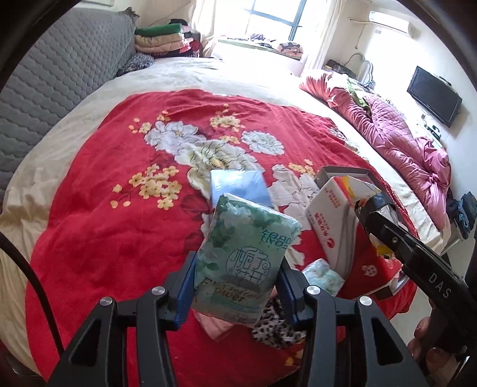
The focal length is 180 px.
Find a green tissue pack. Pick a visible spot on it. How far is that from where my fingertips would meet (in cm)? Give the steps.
Where the fingertips would meet: at (236, 255), depth ~ 13.1 cm
Green tissue pack: at (244, 262), depth ~ 9.7 cm
Ahead = object depth - fingertip depth = 9.7 - 13.1 = -3.4 cm
Right of the fingertips ~ 0.4 cm
Down from the fingertips ~ -0.5 cm
Straight-line distance = sqrt(ahead**2 + right**2 + down**2) = sqrt((-3.4)**2 + 0.4**2 + (-0.5)**2) = 3.5 cm
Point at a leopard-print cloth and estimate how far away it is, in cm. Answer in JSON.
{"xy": [276, 326], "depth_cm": 16.1}
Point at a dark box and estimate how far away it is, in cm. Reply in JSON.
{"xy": [238, 186], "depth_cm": 23.7}
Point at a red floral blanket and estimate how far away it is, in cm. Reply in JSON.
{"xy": [98, 226], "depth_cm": 20.2}
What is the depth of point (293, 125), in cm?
53.7
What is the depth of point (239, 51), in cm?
197.4
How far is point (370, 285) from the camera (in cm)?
17.9
